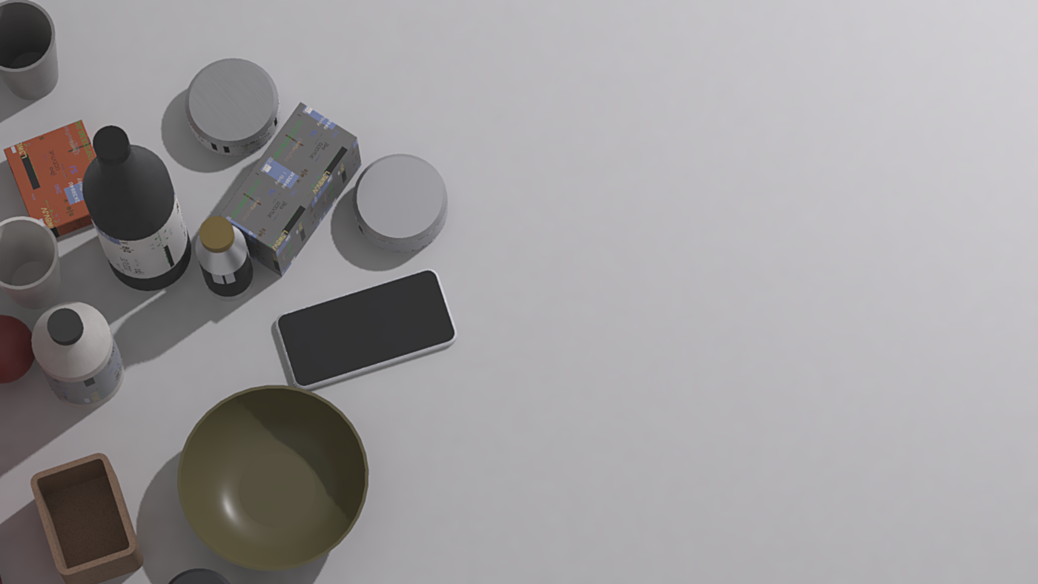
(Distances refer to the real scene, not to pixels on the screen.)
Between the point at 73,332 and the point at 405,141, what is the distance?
0.39 metres

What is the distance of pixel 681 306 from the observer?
3.42m

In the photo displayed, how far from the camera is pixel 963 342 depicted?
11.166 ft

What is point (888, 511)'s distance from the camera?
3360 millimetres

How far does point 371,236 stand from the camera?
11.197 ft

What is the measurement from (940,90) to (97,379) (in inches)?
31.88

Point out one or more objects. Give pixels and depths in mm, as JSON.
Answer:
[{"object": "box", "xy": [54, 176], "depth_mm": 3430}, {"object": "bottle", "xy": [224, 259], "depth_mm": 3321}]

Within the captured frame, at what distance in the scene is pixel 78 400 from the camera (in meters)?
3.37

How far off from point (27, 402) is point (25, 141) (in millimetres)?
238

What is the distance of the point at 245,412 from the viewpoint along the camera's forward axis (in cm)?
336.5

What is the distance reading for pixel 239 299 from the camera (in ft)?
11.23

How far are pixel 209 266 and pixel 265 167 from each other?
0.361ft

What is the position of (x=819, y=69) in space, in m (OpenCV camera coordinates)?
(0.275, -0.204, 3.480)

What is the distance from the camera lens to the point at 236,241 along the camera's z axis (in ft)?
10.90

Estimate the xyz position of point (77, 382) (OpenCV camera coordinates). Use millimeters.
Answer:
(-384, 78, 3311)
